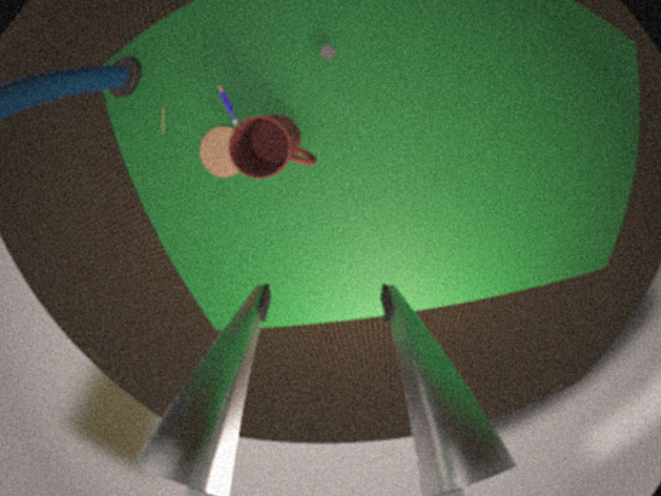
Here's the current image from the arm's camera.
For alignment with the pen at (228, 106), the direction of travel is left.
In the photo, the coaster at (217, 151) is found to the left of the gripper.
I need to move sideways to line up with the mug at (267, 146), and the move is 10.1 cm to the left.
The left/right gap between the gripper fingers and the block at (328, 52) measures 0.3 cm to the right.
